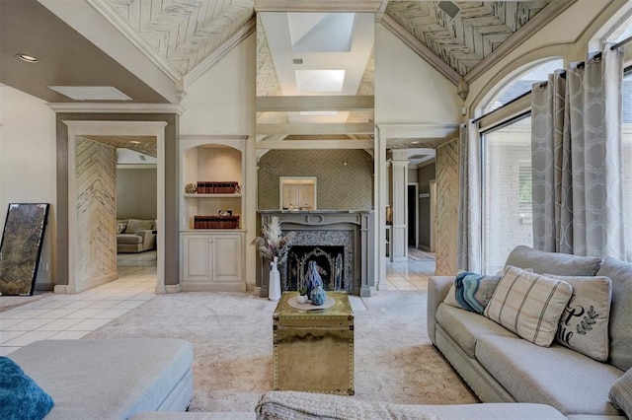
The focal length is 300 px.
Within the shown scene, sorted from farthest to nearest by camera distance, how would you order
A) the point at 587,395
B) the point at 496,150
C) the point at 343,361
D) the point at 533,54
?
the point at 496,150, the point at 533,54, the point at 343,361, the point at 587,395

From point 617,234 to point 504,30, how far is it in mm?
2823

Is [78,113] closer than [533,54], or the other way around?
[533,54]

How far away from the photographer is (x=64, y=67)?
10.8 ft

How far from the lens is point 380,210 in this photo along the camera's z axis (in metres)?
4.80

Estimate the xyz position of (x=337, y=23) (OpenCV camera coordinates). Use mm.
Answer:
(320, -2819, 4523)

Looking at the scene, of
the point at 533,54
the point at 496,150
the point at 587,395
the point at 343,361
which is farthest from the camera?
the point at 496,150

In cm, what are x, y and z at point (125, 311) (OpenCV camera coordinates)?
(-245, 130, 387)

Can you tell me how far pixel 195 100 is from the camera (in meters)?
4.89

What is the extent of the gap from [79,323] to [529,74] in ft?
20.1

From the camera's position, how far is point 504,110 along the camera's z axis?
3.87m

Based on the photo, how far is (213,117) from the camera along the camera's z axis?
491 cm

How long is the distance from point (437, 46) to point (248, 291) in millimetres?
4839

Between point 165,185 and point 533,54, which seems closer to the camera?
point 533,54

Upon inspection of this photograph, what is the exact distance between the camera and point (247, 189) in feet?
16.0

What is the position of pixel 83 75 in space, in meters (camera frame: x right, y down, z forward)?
(-2.72, -1.58, 3.52)

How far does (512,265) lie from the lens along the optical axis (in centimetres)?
251

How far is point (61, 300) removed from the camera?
170 inches

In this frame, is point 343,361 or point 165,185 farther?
point 165,185

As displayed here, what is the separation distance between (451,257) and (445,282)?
2649mm

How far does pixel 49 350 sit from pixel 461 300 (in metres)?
2.83

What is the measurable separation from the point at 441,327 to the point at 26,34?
4.45 metres

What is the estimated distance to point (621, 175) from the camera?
234 cm
